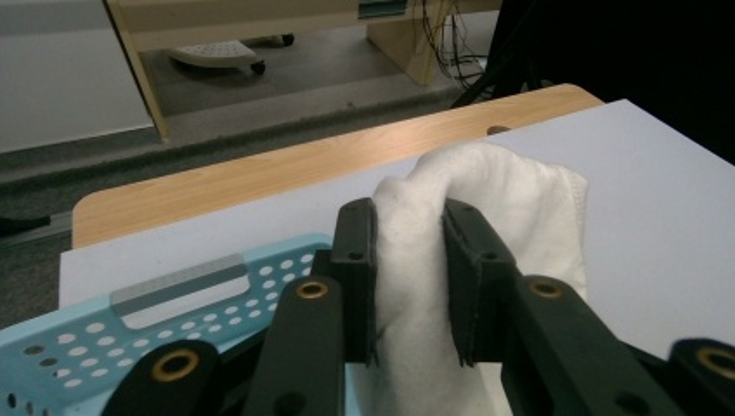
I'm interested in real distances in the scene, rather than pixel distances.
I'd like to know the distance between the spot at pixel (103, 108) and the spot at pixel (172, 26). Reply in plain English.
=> approx 0.344 meters
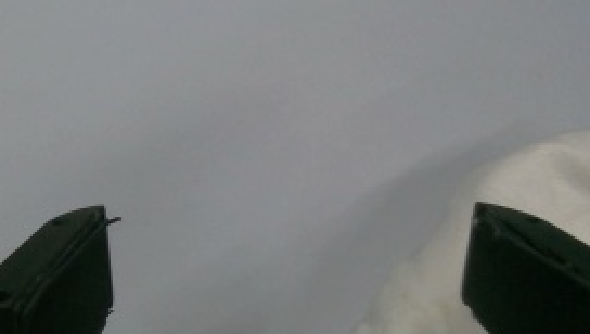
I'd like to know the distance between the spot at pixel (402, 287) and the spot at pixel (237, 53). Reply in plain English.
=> approx 0.151 meters
